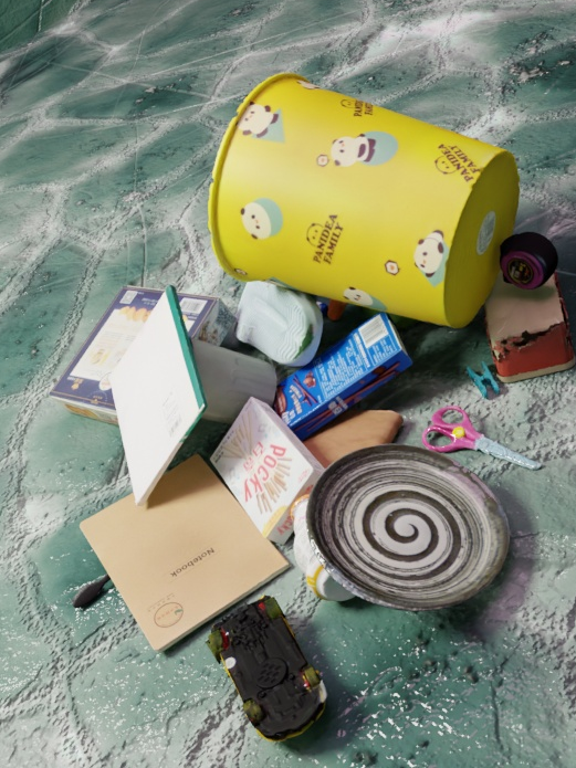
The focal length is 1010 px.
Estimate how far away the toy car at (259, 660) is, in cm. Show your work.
Edges: (233, 610), (303, 732)
True size across the line of sight: about 11.8 cm
Size in the image = sqrt((303 - 233)^2 + (732 - 610)^2) = 141 px
Distance = focal length * true size / size in the image = 1010 * 11.8 / 141 = 84.5 cm
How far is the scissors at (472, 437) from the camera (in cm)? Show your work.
Edges: (422, 442), (541, 464)
True size across the line of sight: about 11.9 cm
Size in the image = sqrt((541 - 422)^2 + (464 - 442)^2) = 121 px
Distance = focal length * true size / size in the image = 1010 * 11.9 / 121 = 99.3 cm
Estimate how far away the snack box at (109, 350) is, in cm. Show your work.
Edges: (67, 409), (218, 298)
True size across the line of sight: about 23.2 cm
Size in the image = sqrt((218 - 67)^2 + (409 - 298)^2) = 187 px
Distance = focal length * true size / size in the image = 1010 * 23.2 / 187 = 125.3 cm
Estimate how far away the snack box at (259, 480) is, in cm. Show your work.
Edges: (217, 446), (292, 530)
True size across the line of sight: about 11.5 cm
Size in the image = sqrt((292 - 217)^2 + (530 - 446)^2) = 113 px
Distance = focal length * true size / size in the image = 1010 * 11.5 / 113 = 102.8 cm
